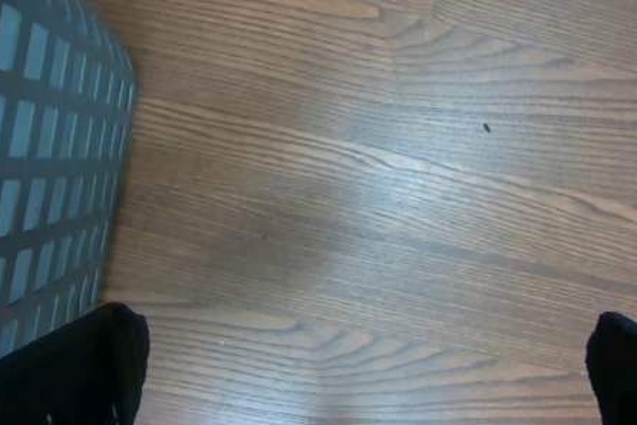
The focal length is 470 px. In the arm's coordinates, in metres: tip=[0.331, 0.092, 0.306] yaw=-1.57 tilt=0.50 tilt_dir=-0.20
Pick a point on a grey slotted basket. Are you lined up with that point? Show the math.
Grey slotted basket: pixel (22, 89)
Spot straight below the gripper: (325, 218)
Offset right in the image ~ -0.142 m
Offset up in the image ~ 0.072 m
Image right, in the arm's axes = (cos(yaw), sin(yaw)) = (cos(-1.57), sin(-1.57)) = (0.001, -1.000)
Image up, in the arm's axes = (-sin(yaw), cos(yaw)) = (1.000, 0.001)
Move = offset right * image right + offset up * image up = -0.142 * (0.001, -1.000) + 0.072 * (1.000, 0.001) = (0.072, 0.142) m
Goal = tip + move = (0.331, 0.092) + (0.072, 0.142) = (0.403, 0.234) m
Distance to move = sqrt(0.072**2 + 0.142**2) = 0.159 m
Lined up (within 0.02 m)? 0.159 >= 0.02, so no
